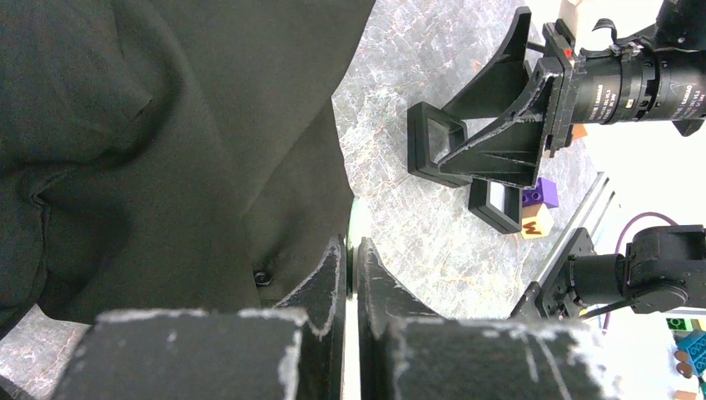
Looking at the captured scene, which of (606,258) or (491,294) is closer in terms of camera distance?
(491,294)

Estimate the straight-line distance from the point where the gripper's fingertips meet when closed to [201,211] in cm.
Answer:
7.4

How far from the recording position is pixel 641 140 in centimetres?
62.4

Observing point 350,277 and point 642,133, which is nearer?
point 350,277

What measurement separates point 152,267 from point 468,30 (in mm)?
465

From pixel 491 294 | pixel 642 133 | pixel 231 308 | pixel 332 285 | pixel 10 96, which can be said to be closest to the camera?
pixel 332 285

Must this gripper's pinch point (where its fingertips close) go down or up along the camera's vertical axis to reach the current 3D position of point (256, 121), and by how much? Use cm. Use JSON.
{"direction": "up", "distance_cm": 6.5}

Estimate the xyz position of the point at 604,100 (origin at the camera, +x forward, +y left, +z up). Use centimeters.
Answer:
(26.9, -18.6, 7.6)

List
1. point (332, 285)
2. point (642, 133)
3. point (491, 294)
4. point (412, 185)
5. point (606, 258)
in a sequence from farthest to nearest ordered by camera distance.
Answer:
point (642, 133) → point (606, 258) → point (491, 294) → point (412, 185) → point (332, 285)

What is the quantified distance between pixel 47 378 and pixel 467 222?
34.1 cm

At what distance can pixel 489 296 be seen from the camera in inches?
14.86

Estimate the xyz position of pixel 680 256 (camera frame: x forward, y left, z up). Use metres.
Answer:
(0.374, -0.338, -0.058)

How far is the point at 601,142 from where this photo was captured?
66.4 centimetres

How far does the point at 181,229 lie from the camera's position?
6.36 inches

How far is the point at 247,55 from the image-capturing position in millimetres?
208

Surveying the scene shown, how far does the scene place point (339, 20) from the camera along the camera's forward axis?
244 mm

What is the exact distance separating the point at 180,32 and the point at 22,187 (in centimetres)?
10.5

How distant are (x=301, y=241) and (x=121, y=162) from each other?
108mm

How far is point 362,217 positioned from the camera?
0.462 ft

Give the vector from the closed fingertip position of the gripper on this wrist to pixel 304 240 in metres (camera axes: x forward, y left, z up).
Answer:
(0.077, 0.032, -0.006)

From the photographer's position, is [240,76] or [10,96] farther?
[240,76]

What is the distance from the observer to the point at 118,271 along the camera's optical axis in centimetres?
15.0

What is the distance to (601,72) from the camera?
264 millimetres

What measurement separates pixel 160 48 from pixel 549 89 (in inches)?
8.98

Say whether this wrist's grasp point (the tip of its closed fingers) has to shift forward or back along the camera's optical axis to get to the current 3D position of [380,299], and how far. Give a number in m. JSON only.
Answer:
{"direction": "back", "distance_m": 0.066}

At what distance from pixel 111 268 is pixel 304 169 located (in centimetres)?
12.6

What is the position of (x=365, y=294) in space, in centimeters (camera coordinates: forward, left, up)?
(8.8, -0.2, -2.3)
